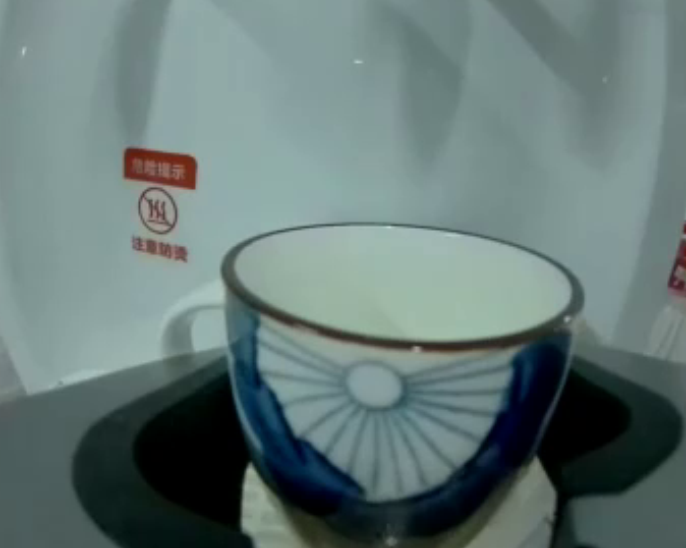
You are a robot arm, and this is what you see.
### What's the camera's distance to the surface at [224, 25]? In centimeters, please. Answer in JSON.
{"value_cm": 7.6}

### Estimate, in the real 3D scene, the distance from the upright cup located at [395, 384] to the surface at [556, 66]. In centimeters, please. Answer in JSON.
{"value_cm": 10.7}

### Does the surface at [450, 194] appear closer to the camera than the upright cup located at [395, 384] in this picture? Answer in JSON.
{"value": false}

